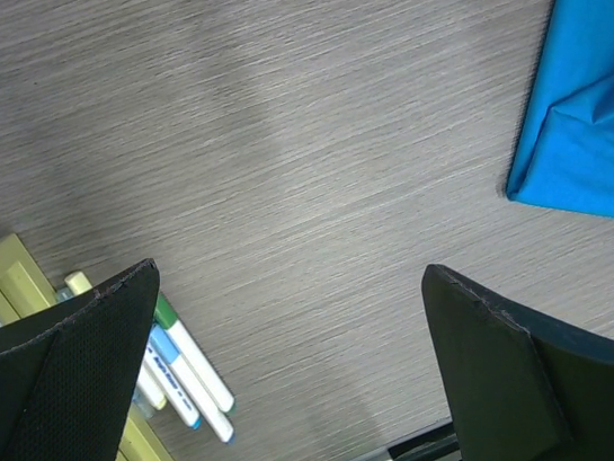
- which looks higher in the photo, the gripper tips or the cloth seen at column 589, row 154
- The cloth seen at column 589, row 154 is higher in the photo.
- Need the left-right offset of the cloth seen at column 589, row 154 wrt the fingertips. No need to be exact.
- Probably 0.22 m to the right.
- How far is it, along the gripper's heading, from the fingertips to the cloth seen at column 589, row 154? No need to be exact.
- Close to 0.16 m.
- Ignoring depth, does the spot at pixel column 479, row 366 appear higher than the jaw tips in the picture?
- No.
